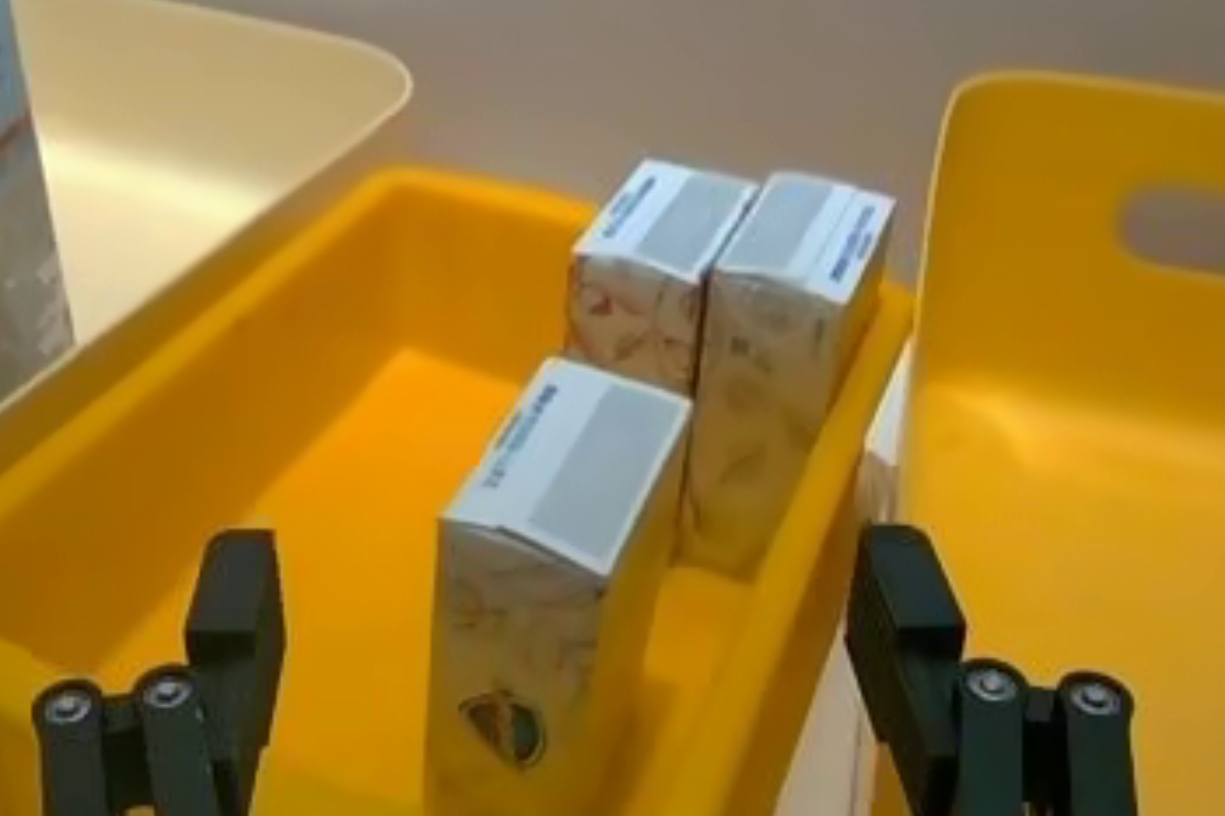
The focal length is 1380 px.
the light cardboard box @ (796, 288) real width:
1.4 inches
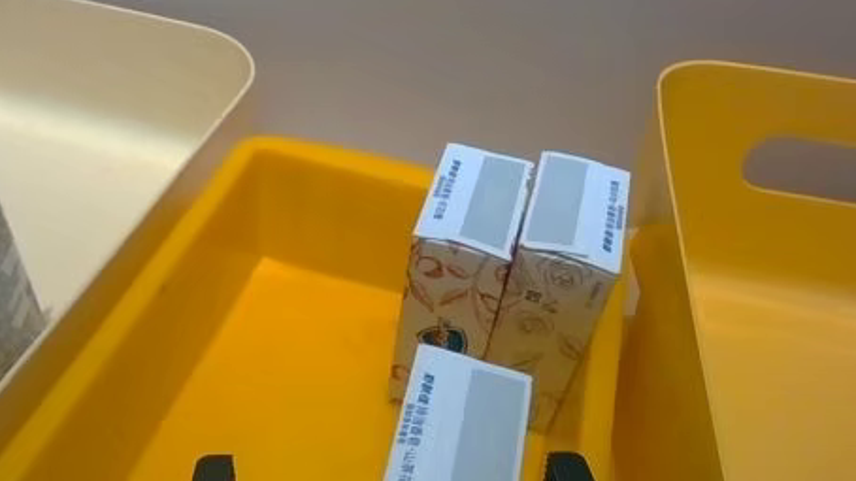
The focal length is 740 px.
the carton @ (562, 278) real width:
1.3 inches
